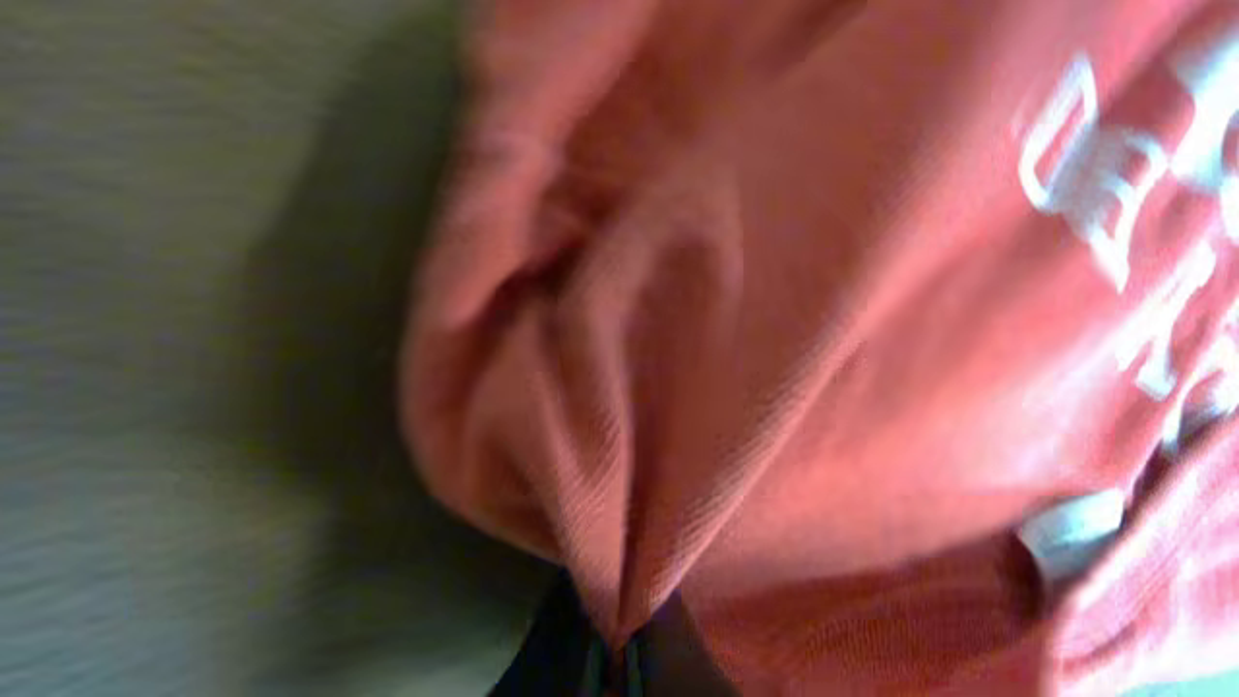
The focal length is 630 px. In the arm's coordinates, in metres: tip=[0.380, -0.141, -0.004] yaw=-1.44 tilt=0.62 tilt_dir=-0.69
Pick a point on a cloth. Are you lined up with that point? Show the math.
Cloth: at (777, 349)
Spot straight below the gripper: (595, 556)
Offset right in the image ≈ 0.031 m
Offset up in the image ≈ 0.033 m
Image right, in the arm's axes = (cos(yaw), sin(yaw)) = (cos(-1.44), sin(-1.44)) = (0.130, -0.991)
Image up, in the arm's axes = (-sin(yaw), cos(yaw)) = (0.991, 0.130)
Move = offset right * image right + offset up * image up = 0.031 * (0.130, -0.991) + 0.033 * (0.991, 0.130) = (0.037, -0.026) m
Goal = tip + move = (0.380, -0.141) + (0.037, -0.026) = (0.417, -0.167) m
Length of the move = sqrt(0.037^2 + (-0.026)^2) = 0.045 m
Lined up (within 0.02 m)? 0.045 >= 0.02, so no
